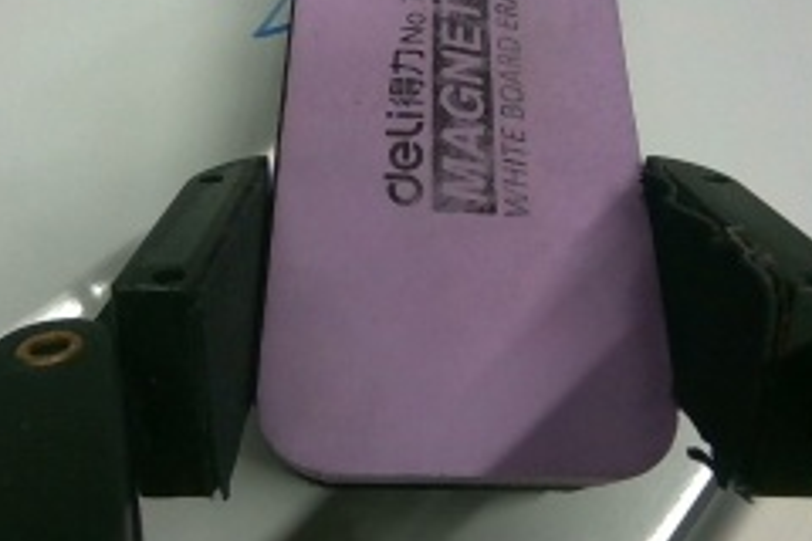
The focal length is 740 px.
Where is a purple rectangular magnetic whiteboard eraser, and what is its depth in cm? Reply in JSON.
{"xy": [468, 360], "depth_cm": 8.4}
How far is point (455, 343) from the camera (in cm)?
8.4
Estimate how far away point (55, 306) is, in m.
0.114
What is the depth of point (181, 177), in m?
0.127
